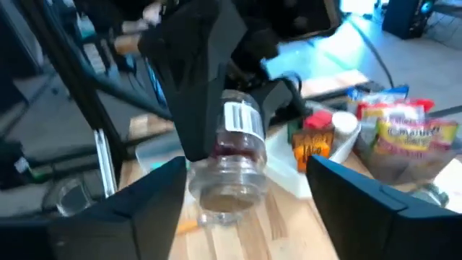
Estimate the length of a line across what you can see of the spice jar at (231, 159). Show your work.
Physical size ≈ 6.1 cm
Endpoints: (224, 212), (242, 93)
Apparent size = √((242 − 224)² + (212 − 93)²) = 120 px
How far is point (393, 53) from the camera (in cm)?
267.0
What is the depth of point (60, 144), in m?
2.038
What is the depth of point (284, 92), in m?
0.172
